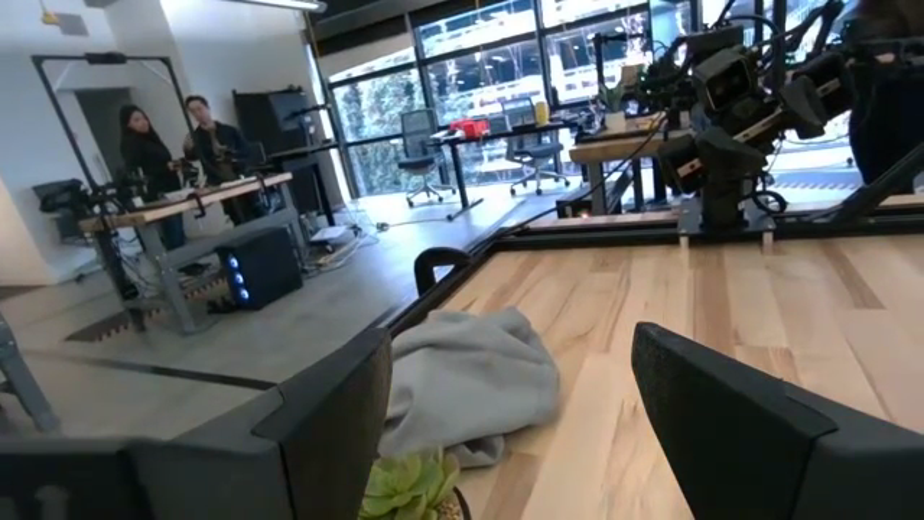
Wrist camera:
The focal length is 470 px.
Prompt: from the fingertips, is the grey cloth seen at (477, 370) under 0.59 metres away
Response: Yes.

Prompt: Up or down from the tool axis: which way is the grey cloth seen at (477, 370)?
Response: Down.

